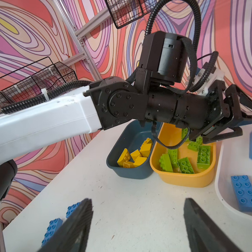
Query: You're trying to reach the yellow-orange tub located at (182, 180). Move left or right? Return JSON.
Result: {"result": "right"}
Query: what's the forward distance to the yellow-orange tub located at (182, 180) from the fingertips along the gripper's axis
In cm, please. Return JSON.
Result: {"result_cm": 18.1}
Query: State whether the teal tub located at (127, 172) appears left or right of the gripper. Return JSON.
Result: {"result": "left"}
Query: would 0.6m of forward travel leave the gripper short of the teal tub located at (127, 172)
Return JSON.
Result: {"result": false}
